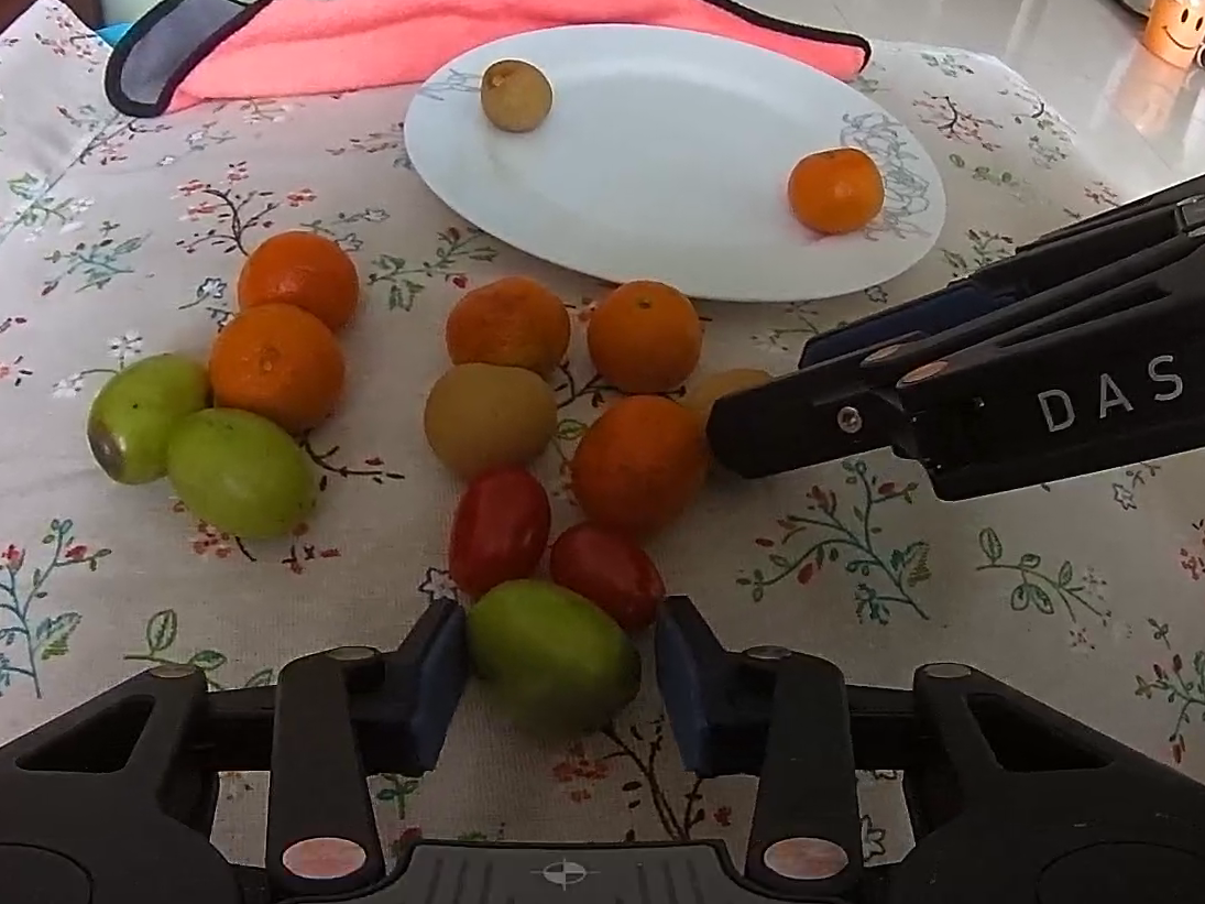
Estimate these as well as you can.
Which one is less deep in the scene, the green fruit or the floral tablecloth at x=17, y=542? the green fruit
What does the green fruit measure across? approximately 34 mm
